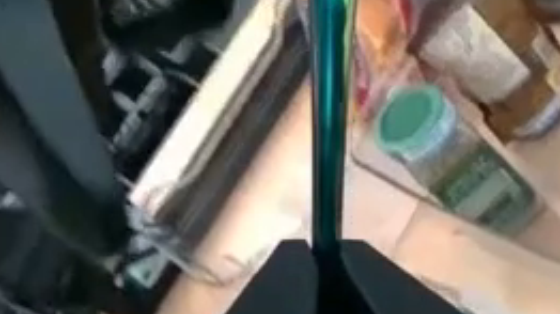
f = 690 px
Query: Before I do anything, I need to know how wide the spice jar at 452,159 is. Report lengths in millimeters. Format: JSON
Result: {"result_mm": 41}
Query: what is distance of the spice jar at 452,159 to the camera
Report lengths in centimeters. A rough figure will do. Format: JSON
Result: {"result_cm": 38}
